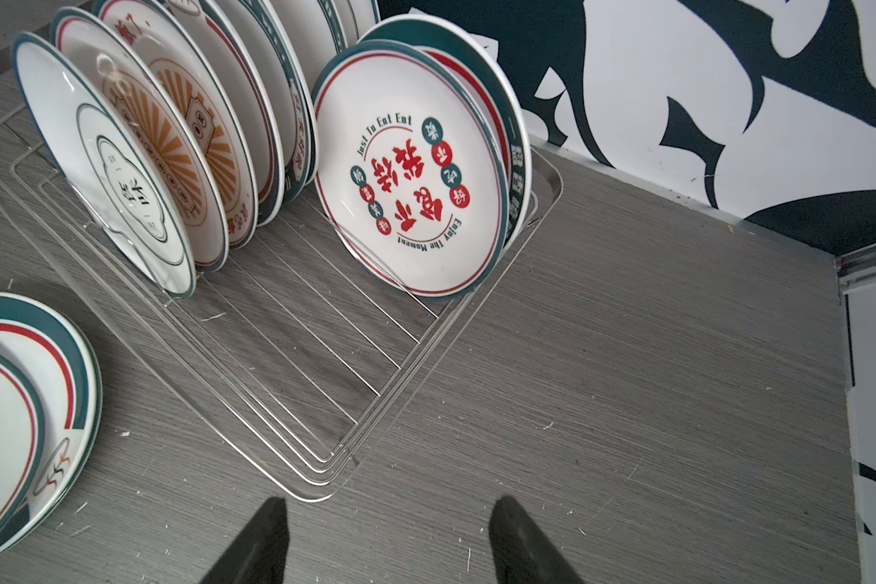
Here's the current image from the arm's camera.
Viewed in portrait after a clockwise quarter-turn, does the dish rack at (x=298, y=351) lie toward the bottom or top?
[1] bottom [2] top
[2]
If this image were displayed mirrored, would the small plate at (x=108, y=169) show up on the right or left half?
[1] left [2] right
[2]
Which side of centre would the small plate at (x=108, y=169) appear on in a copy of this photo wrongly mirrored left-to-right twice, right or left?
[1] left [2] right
[1]
